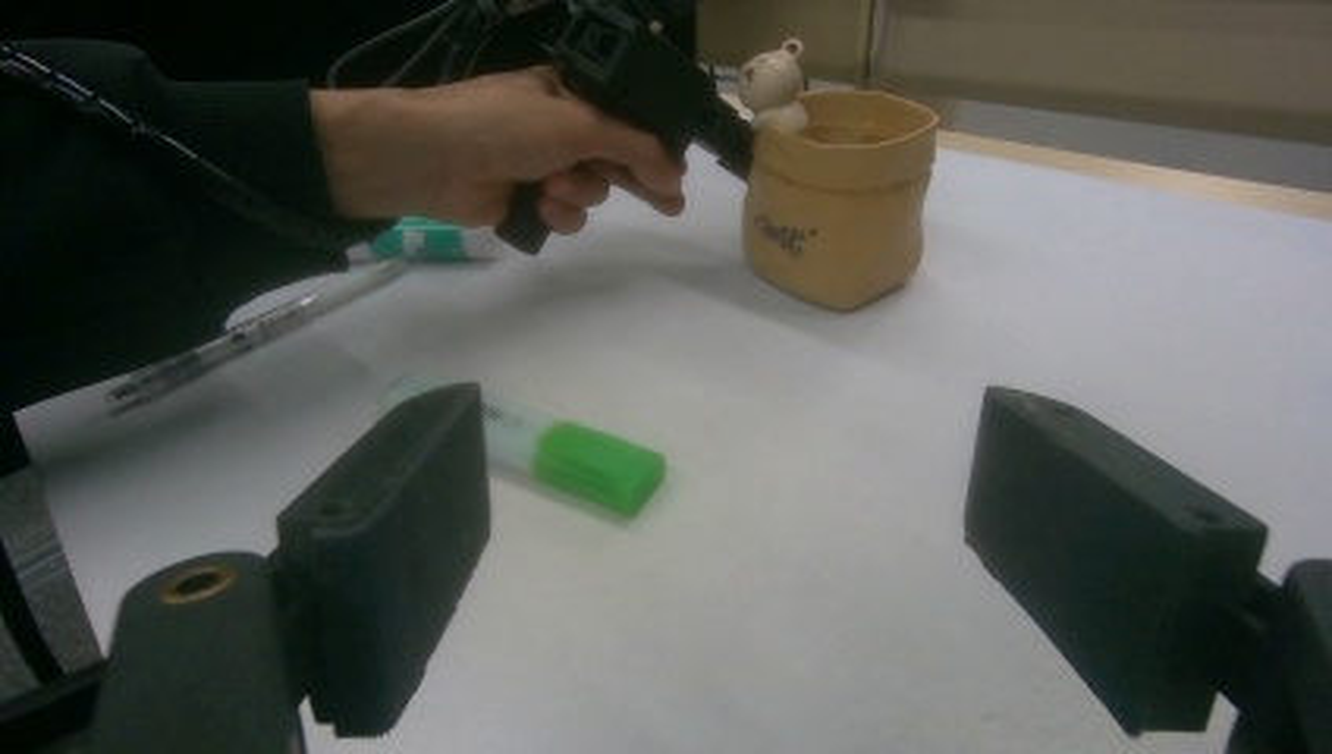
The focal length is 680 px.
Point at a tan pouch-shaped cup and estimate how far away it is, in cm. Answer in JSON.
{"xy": [840, 177], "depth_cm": 27.2}
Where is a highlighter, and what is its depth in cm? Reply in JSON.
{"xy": [570, 457], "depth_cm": 22.9}
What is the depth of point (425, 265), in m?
0.38
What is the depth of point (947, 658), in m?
0.18
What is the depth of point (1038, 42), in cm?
140.3
